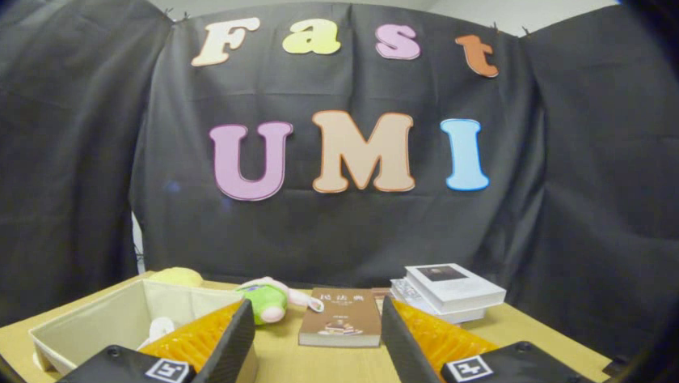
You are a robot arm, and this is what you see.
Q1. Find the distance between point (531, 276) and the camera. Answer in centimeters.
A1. It's roughly 89.8 centimetres from the lens.

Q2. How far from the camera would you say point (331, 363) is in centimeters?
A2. It's roughly 39.1 centimetres from the lens.

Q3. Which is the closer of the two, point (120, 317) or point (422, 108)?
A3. That's point (120, 317).

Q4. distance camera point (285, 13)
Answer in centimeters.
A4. Its depth is about 94.5 centimetres.

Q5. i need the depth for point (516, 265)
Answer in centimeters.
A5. The camera is 90.3 centimetres from point (516, 265).

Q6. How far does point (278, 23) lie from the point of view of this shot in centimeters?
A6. I'd say 93.7 centimetres.

